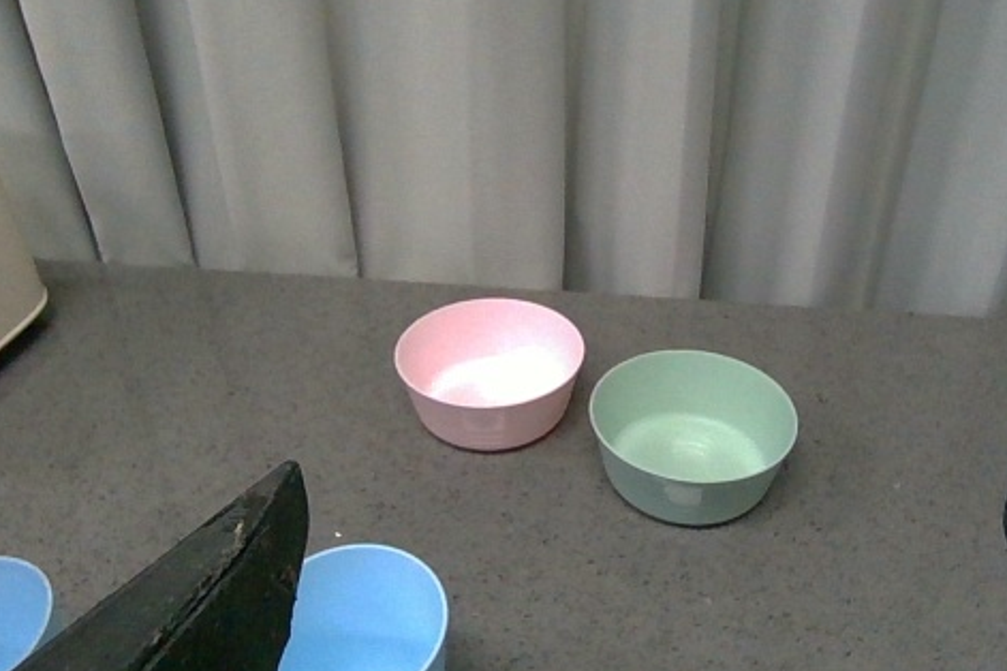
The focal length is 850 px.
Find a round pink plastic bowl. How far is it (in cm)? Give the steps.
Location: (490, 368)
Endpoints: (400, 373), (576, 373)
Apparent size = 576 − 400 = 176 px
Real size ≈ 11.2 cm
Distance = focal length × real size / apparent size = 850 × 11.2 / 176 = 54.1 cm
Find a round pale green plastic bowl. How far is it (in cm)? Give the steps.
Location: (693, 428)
Endpoints: (597, 438), (794, 438)
Apparent size = 794 − 597 = 197 px
Real size ≈ 11.3 cm
Distance = focal length × real size / apparent size = 850 × 11.3 / 197 = 48.8 cm
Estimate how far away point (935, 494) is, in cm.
49.5
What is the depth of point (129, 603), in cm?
7.4
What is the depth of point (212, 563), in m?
0.079
